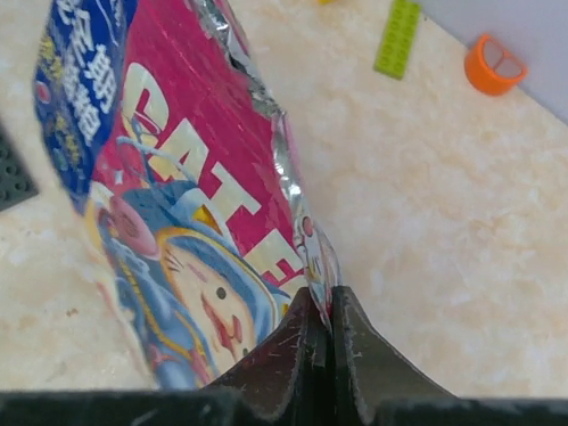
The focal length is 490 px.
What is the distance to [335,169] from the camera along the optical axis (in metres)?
0.488

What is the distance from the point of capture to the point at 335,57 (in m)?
0.522

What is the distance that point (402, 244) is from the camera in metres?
0.476

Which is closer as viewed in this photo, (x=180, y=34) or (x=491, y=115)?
(x=180, y=34)

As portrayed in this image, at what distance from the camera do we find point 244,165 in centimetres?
14.3

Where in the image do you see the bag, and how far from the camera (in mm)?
(167, 182), 180 mm

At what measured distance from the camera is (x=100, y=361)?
0.417 meters

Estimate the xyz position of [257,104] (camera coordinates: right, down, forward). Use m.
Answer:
(-0.006, -0.028, 0.129)

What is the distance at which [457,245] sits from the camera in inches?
19.01

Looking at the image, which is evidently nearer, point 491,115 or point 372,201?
point 372,201

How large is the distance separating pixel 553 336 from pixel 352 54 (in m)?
0.362

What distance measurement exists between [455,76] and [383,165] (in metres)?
0.144

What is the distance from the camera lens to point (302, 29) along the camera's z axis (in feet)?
1.726

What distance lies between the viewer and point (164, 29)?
145 millimetres

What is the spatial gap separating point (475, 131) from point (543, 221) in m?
0.123

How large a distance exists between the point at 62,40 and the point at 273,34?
337 mm

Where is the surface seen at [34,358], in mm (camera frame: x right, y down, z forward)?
(-197, 116, 413)

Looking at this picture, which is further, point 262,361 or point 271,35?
point 271,35
